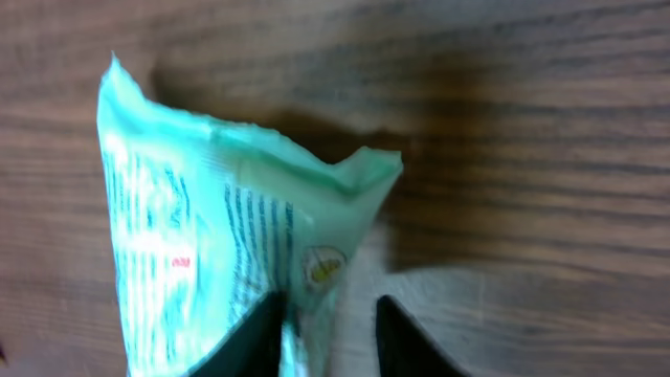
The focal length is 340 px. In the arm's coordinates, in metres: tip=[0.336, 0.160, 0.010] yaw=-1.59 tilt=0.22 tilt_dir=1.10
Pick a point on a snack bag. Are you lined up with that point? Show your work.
Snack bag: pixel (241, 218)
Spot straight below the gripper: (342, 276)
Gap right in the image ≈ -0.026 m
Gap up in the image ≈ 0.025 m
Image right, in the arm's axes = (cos(yaw), sin(yaw)) = (cos(-1.59), sin(-1.59)) = (-0.019, -1.000)
Image up, in the arm's axes = (-sin(yaw), cos(yaw)) = (1.000, -0.019)
Move = gap right × image right + gap up × image up = -0.026 × (-0.019, -1.000) + 0.025 × (1.000, -0.019) = (0.025, 0.026) m
Goal = tip + move = (0.336, 0.160) + (0.025, 0.026) = (0.361, 0.186) m
Length of the move = √(0.025² + 0.026²) = 0.036 m
Lined up (within 0.02 m)? 0.036 ≥ 0.02, so no
